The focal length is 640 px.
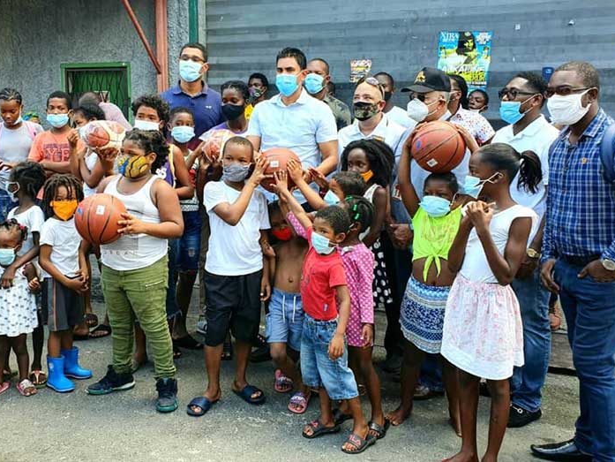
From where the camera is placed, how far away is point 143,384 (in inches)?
183

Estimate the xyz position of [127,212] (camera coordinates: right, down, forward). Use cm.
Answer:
(-114, -12, 405)

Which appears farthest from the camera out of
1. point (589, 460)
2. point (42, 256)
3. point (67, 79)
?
point (67, 79)

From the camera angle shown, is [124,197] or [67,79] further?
[67,79]

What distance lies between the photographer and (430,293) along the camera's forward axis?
3813 mm

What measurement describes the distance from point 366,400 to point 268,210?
147cm

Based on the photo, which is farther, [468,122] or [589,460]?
[468,122]

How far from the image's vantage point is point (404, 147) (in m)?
4.13

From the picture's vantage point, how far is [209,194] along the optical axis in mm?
4187

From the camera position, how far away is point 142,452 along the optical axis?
12.2ft

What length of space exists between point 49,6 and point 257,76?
15.4 feet

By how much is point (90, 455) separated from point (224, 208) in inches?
65.1

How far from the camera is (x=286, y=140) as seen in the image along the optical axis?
4.65 meters

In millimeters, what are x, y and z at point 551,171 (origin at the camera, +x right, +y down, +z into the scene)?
(1399, -338, 3654)

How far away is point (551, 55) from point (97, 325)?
17.6 ft

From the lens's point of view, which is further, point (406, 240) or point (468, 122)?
point (468, 122)

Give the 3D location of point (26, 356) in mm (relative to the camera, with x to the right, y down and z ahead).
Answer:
(-1973, 878, 4513)

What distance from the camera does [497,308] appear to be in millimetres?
3318

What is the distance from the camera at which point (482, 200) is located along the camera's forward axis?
140 inches

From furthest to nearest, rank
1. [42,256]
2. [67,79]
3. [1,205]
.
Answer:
[67,79], [1,205], [42,256]

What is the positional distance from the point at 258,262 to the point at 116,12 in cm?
600

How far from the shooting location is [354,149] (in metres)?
4.21

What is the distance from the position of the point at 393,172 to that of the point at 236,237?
120cm
